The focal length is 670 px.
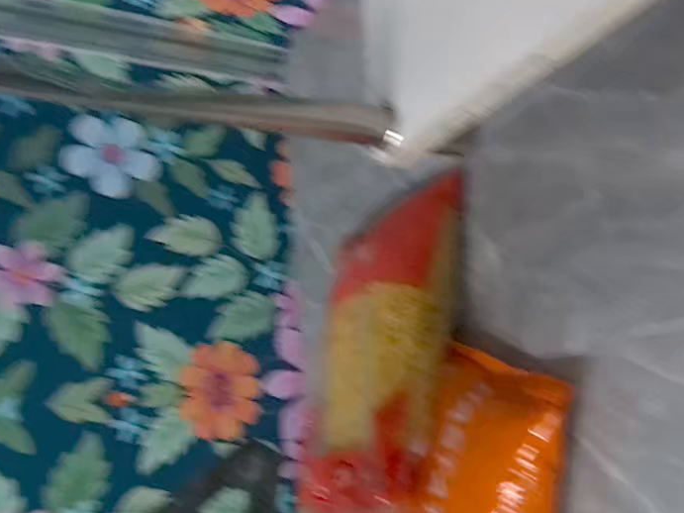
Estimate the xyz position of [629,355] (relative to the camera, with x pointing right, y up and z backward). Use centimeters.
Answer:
(15.3, -4.9, -32.7)

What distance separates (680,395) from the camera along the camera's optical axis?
29.6 centimetres

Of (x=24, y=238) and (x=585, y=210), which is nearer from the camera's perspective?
(x=585, y=210)

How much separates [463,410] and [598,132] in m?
0.174

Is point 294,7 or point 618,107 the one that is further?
point 294,7

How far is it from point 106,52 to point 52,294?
0.860 feet

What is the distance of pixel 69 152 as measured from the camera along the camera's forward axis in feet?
2.672

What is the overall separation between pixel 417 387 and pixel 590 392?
0.119m

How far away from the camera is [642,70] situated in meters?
0.323

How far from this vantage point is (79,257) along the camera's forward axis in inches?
31.24

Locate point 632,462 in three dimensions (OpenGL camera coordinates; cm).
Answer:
(15.3, -10.2, -32.4)

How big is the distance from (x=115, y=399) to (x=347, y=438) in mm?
358

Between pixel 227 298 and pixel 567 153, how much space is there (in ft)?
1.790

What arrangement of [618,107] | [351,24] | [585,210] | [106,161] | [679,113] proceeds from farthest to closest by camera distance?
[106,161] > [351,24] > [585,210] > [618,107] > [679,113]

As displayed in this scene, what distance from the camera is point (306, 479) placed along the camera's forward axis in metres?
0.585

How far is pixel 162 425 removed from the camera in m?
0.787

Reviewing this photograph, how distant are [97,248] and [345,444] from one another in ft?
1.366

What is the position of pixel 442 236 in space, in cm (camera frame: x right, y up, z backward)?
(7.5, 1.4, -46.4)

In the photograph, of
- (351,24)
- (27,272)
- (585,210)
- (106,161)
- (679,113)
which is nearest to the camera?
(679,113)

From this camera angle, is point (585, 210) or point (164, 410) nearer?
point (585, 210)

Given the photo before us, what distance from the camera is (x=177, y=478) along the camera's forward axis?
78.0cm

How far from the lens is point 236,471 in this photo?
235 millimetres

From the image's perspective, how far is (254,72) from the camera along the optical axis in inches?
35.49
